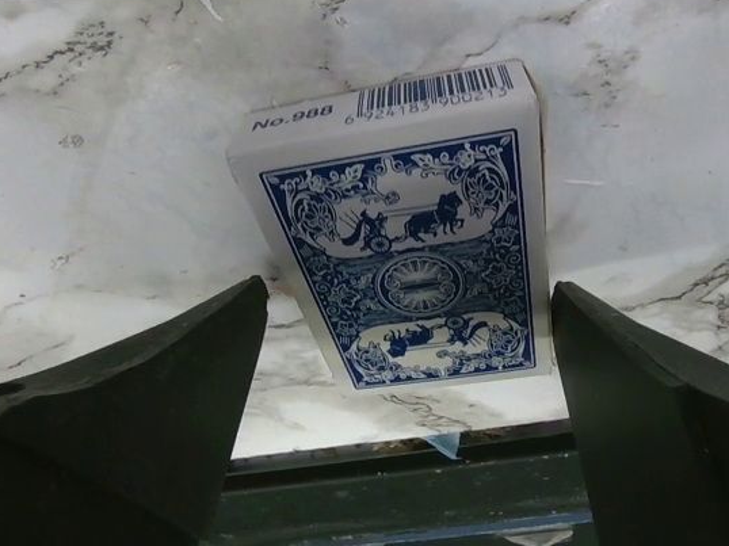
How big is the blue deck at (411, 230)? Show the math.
Real span ≈ 6.4 cm
Edges: (270, 246), (542, 216)
Span in pixels = √((542 - 270)² + (246 - 216)²) = 274 px
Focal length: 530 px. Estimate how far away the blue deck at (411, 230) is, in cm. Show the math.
Depth = focal length · real span / span in pixels = 530 · 6.4 / 274 = 12.4 cm
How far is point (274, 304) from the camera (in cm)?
16.4
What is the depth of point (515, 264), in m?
0.131
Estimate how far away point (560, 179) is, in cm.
13.8
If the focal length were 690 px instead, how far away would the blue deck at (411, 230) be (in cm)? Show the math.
Depth = focal length · real span / span in pixels = 690 · 6.4 / 274 = 16.1 cm
